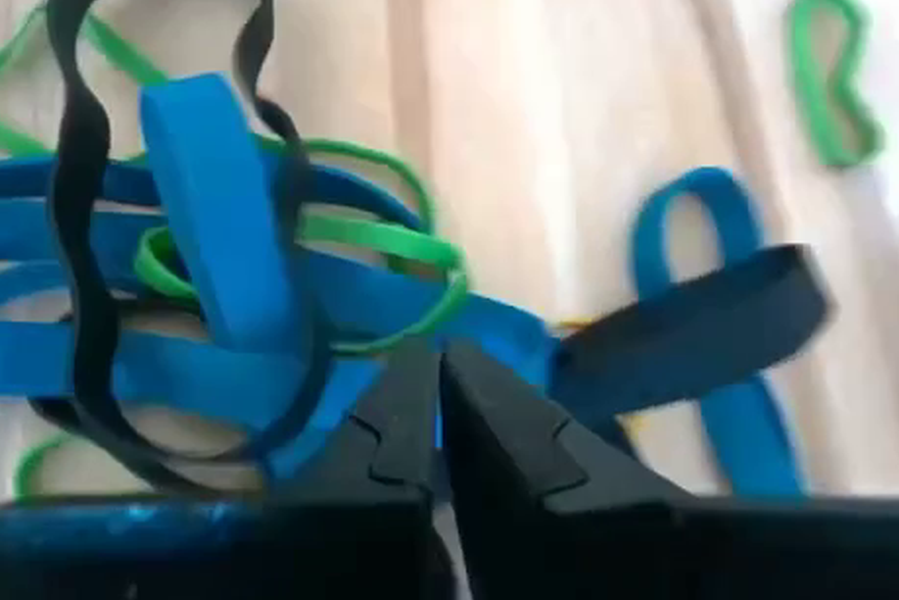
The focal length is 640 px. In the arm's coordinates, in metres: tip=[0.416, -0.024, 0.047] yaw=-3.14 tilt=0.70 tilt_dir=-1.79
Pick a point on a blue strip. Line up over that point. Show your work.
Blue strip: pixel (743, 416)
Spot straight below the gripper: (386, 409)
Error right in the picture ≈ 0.099 m
Error up in the picture ≈ 0.000 m
Picture right, in the arm's axes = (cos(yaw), sin(yaw)) = (cos(-3.14), sin(-3.14)) = (-1.000, -0.002)
Picture up, in the arm's axes = (-sin(yaw), cos(yaw)) = (0.002, -1.000)
Move = error right · picture right + error up · picture up = 0.099 · (-1.000, -0.002) + 0.000 · (0.002, -1.000) = (-0.099, 0.000) m
Target = tip + move = (0.416, -0.024) + (-0.099, 0.000) = (0.317, -0.024) m
Length of the move = √((-0.099)² + 0.000²) = 0.099 m
Already lined up (within 0.02 m)? 0.099 ≥ 0.02, so no
